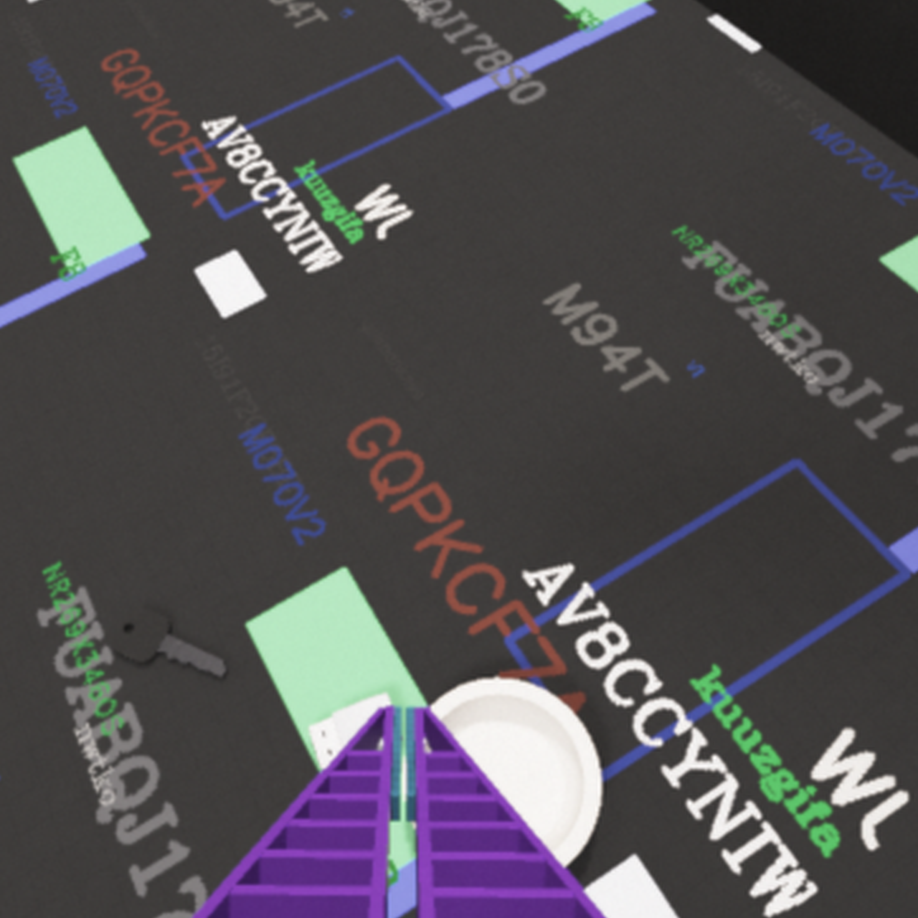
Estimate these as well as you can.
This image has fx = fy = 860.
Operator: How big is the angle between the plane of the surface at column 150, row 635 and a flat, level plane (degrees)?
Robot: 1 degree
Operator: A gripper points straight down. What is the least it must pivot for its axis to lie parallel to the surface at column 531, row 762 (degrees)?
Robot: 90 degrees
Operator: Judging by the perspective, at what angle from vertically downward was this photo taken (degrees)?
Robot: 30 degrees
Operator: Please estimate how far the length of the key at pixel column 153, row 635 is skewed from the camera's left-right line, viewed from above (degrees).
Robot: 23 degrees
